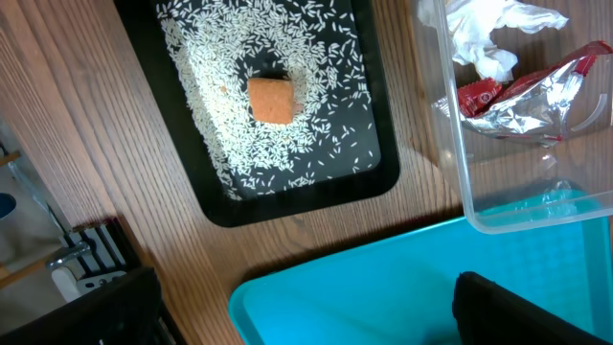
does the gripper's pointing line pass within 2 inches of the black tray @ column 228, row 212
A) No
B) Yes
A)
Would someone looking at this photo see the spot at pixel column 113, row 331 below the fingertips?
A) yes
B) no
A)
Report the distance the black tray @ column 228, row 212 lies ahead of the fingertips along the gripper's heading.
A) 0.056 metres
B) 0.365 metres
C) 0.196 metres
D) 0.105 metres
C)
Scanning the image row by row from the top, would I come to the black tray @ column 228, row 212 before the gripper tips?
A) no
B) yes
B)
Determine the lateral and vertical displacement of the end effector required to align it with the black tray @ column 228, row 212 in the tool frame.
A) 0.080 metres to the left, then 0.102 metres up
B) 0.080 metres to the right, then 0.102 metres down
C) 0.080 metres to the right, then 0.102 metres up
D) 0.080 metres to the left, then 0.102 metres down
D)
